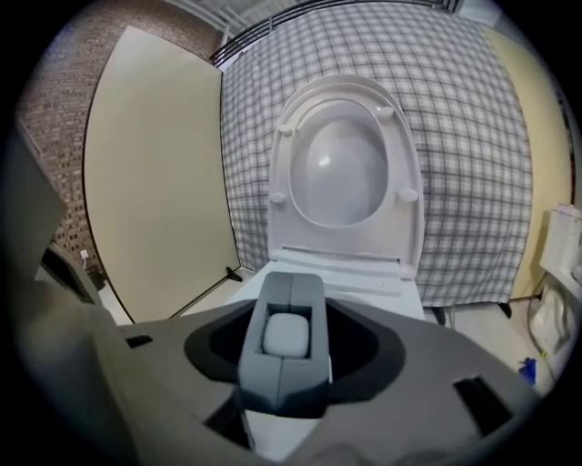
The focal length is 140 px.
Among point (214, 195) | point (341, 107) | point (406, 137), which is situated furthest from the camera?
point (214, 195)

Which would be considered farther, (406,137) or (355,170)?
(355,170)

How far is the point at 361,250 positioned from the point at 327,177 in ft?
0.686

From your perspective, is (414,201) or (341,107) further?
(341,107)

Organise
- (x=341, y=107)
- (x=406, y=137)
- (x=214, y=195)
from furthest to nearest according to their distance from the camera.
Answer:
(x=214, y=195), (x=341, y=107), (x=406, y=137)

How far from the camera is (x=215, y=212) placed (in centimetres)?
94.2

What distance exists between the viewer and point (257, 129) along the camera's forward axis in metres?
0.673

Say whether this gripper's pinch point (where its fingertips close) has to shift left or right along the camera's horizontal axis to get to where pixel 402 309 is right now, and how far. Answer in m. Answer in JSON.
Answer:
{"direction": "right", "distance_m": 0.200}

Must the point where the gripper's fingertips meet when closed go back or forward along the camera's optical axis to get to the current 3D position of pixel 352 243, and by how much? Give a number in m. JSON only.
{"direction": "forward", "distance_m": 0.191}

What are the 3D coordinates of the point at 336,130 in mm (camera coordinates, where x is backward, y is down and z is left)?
(-322, -276, -122)

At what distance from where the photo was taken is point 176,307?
2.130 feet

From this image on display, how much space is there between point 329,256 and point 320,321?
0.263 metres

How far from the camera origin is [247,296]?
10.63 inches

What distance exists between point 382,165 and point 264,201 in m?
0.623

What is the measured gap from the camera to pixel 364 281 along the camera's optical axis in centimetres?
25.8

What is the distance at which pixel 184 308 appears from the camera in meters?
0.688

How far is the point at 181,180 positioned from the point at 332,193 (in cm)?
89.1

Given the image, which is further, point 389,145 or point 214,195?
point 214,195

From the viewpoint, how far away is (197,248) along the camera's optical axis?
0.817 m

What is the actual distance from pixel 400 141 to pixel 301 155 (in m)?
0.249

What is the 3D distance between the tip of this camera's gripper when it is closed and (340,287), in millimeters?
204

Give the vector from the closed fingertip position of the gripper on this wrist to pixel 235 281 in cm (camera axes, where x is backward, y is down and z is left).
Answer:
(-88.3, 34.7, 42.8)

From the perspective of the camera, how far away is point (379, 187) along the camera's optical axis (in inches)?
11.60

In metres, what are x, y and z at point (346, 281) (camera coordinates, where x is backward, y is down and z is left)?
(-0.270, 0.109, -0.117)

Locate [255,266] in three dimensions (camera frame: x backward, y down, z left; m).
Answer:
(-1.013, 0.275, 0.281)

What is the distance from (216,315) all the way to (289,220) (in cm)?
30.6

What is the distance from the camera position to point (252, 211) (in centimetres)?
86.5
